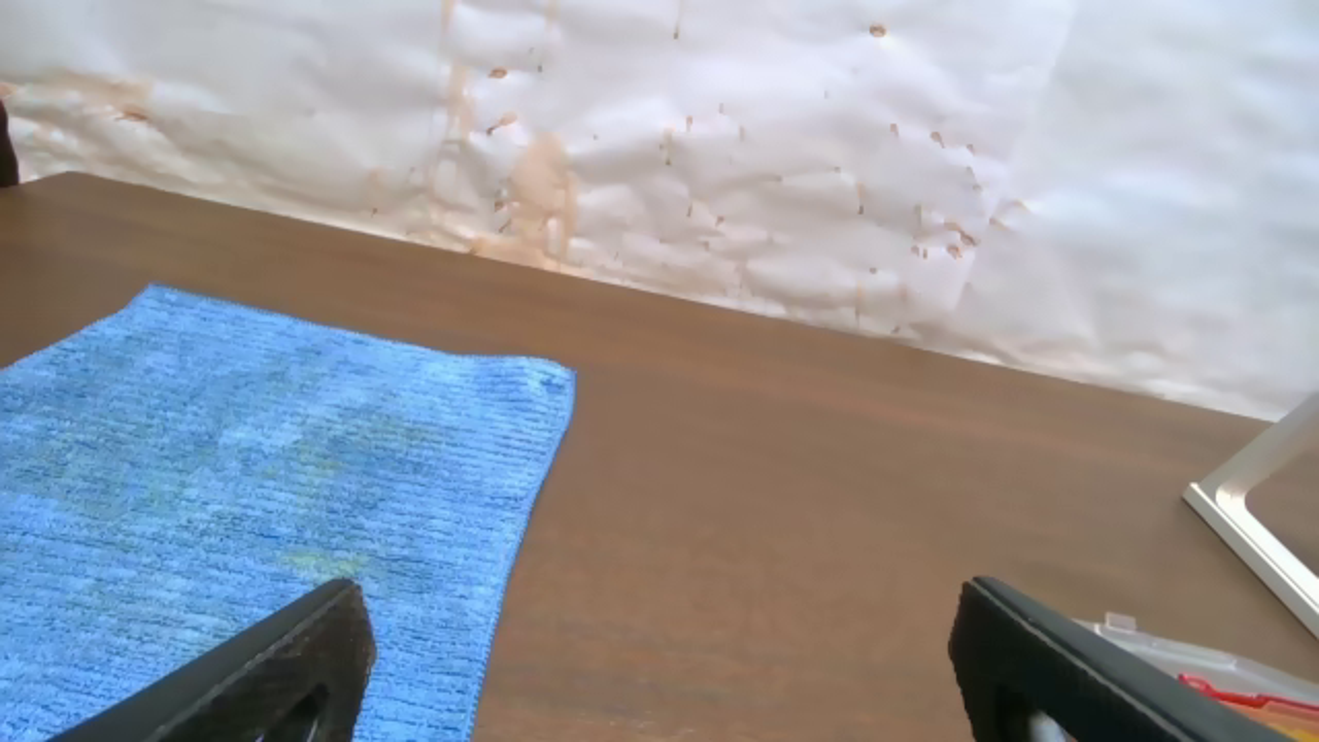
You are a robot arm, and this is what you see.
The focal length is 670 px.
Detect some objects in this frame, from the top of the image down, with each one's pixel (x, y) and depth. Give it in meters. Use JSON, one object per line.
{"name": "blue towel", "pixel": [178, 468], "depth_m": 0.327}
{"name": "silver metal frame", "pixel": [1221, 499], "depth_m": 0.463}
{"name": "clear plastic container", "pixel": [1225, 670], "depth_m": 0.344}

